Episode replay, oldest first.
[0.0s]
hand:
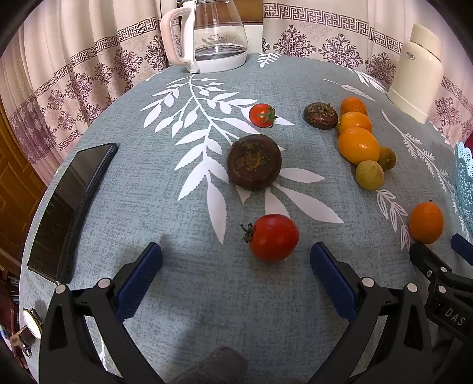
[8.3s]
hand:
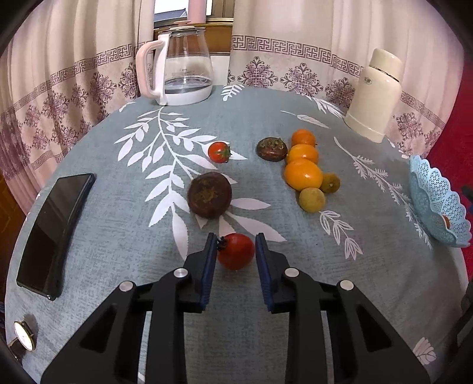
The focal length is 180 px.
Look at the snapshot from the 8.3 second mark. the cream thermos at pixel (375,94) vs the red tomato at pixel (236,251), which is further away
cream thermos
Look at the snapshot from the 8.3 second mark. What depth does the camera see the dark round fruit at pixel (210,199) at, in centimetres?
15.8
